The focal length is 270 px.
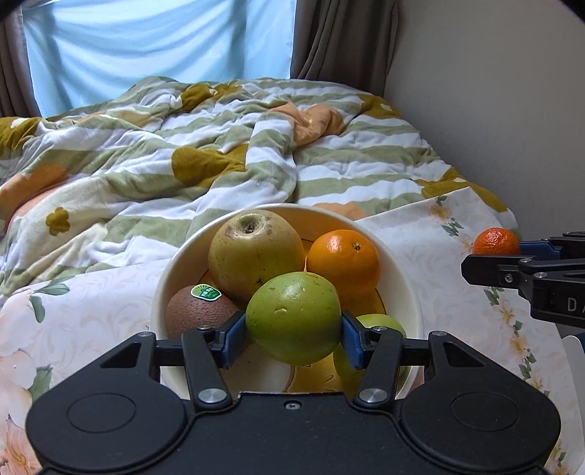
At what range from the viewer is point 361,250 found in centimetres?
19.7

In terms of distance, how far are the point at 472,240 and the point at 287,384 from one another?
0.28m

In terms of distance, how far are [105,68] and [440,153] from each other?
1521 mm

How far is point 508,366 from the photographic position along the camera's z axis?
199 millimetres

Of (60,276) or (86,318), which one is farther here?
(60,276)

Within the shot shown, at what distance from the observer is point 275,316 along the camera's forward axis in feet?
0.40

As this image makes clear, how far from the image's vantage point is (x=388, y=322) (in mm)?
158

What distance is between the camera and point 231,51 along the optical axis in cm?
100.1

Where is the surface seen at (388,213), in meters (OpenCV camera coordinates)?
(0.118, -0.052, 0.319)

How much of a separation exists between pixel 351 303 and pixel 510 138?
2.675 ft

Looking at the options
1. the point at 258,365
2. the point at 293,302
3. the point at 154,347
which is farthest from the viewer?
the point at 258,365

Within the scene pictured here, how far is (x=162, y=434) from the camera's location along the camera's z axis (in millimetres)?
44

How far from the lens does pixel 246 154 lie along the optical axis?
1.849ft

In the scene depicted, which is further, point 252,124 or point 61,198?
point 252,124

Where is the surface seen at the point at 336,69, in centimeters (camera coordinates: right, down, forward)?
(20.8, -88.6, 107.3)

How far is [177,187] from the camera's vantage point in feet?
1.77

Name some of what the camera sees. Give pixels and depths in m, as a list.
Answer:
- round green apple (294, 318): 0.120 m
- flowered cloth (91, 322): 0.189 m

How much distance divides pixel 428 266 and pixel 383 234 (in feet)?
0.20
